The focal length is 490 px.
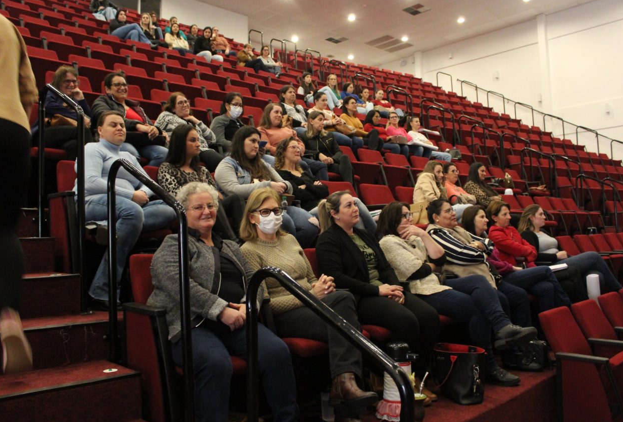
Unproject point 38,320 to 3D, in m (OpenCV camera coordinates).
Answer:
(-0.96, 0.38, 1.72)

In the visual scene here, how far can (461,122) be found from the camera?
8831mm

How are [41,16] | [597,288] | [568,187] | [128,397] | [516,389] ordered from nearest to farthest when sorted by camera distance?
[128,397] < [516,389] < [597,288] < [41,16] < [568,187]

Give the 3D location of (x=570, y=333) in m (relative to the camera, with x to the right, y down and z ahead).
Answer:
(1.34, 0.63, 2.50)

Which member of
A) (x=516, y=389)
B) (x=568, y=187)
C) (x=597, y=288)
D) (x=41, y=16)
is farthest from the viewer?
(x=568, y=187)

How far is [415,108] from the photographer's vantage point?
8.79m

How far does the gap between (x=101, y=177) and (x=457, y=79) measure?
38.9 ft

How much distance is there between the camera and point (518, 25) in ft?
37.3

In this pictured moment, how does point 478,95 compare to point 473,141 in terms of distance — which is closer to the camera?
point 473,141

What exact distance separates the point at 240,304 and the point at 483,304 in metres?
1.33

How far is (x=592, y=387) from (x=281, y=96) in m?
3.98

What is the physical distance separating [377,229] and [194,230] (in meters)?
1.31

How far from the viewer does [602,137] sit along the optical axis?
32.3ft

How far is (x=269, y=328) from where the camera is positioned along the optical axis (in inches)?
74.1

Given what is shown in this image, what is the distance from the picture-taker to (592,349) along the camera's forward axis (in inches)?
102

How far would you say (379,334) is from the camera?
210 cm

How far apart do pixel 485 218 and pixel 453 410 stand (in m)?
1.78

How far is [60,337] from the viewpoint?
1.60 metres

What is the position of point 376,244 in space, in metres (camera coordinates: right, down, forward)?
(0.35, 0.18, 2.59)

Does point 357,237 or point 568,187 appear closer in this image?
point 357,237

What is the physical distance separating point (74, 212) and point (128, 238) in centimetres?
23

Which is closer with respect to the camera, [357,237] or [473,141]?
[357,237]

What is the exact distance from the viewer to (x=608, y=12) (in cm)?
979
